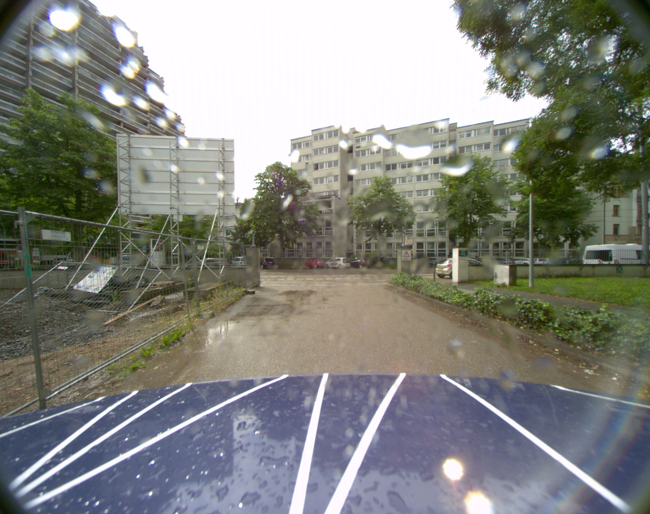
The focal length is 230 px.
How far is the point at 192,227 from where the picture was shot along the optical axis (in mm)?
29122

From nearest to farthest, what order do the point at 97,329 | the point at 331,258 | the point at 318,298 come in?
the point at 97,329
the point at 318,298
the point at 331,258

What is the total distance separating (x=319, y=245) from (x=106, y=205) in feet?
112

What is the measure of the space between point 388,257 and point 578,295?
33274mm

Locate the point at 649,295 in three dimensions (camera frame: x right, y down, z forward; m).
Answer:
(10.32, 1.15, 7.29)

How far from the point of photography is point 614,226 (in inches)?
1662

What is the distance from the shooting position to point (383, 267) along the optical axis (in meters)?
31.1

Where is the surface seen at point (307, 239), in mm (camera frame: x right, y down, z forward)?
(-3363, -3563, 40417)

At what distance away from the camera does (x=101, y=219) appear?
46.7 feet

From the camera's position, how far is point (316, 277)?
1861 centimetres

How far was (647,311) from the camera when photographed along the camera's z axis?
543cm

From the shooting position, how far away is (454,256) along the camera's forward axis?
11.9m

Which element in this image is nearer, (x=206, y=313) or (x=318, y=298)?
(x=206, y=313)

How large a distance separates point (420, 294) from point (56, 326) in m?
9.40

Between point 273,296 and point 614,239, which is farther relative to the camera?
point 614,239

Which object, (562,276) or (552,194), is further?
(562,276)

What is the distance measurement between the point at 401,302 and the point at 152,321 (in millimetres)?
7420

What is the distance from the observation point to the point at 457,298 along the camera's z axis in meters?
6.30

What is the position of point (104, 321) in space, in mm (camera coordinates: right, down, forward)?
(-5757, 1596, 5936)

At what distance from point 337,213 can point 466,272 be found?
2965cm

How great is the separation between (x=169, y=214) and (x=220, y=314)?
19.6 feet

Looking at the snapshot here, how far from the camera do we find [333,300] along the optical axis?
26.8 feet

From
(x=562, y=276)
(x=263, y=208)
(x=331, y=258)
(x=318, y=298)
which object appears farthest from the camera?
(x=331, y=258)
